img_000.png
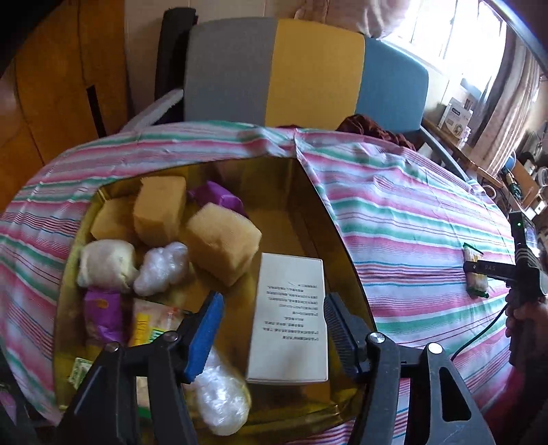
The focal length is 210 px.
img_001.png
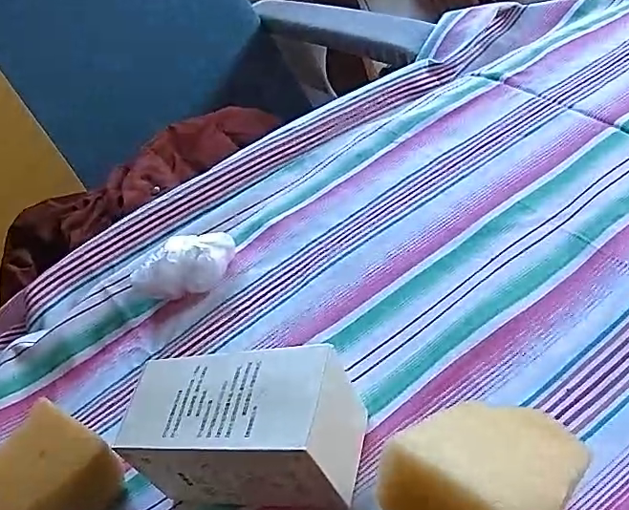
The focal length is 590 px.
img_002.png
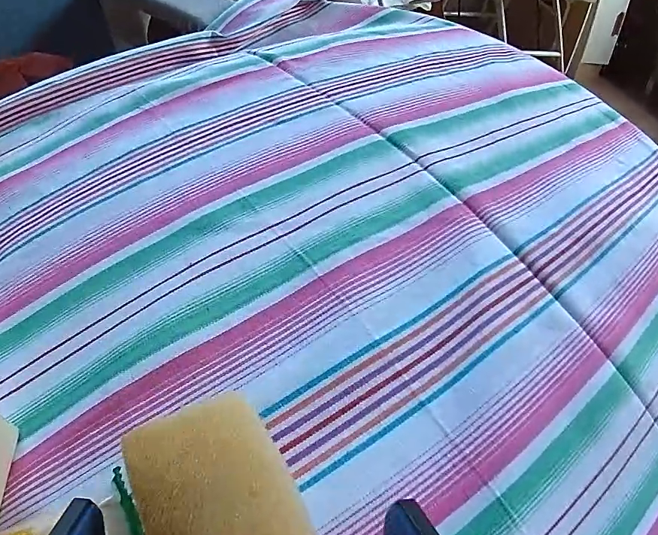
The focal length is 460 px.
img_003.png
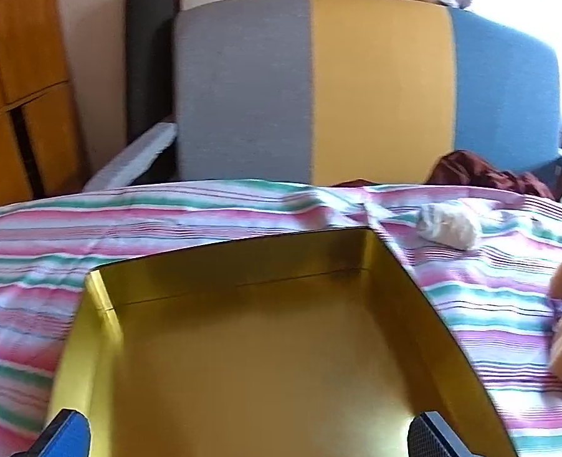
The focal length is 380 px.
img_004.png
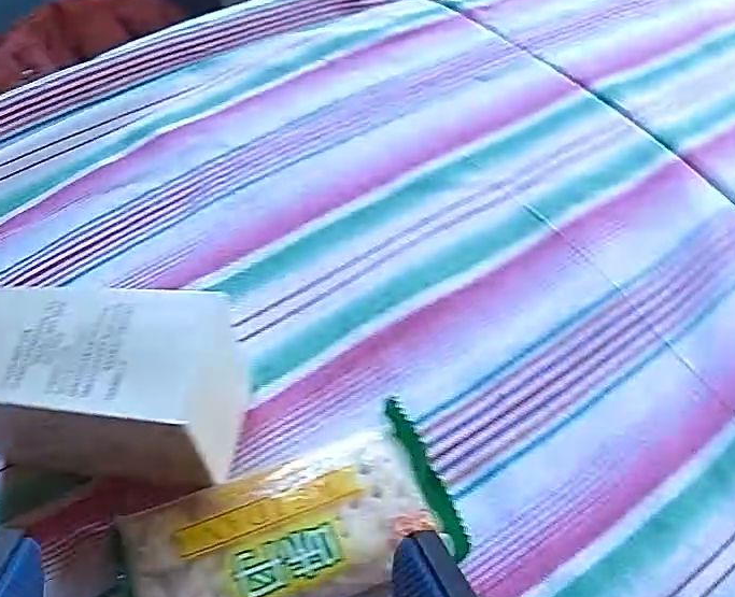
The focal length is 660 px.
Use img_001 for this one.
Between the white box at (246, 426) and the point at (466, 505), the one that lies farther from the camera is the white box at (246, 426).
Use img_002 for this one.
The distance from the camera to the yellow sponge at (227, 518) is 4 inches.
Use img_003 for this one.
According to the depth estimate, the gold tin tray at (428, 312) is 11 inches from the camera.
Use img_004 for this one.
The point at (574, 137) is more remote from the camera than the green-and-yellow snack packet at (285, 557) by 6 inches.
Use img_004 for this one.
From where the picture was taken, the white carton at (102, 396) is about 7 inches away.
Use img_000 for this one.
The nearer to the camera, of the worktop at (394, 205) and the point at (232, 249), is the point at (232, 249).
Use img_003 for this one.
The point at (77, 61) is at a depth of 47 inches.
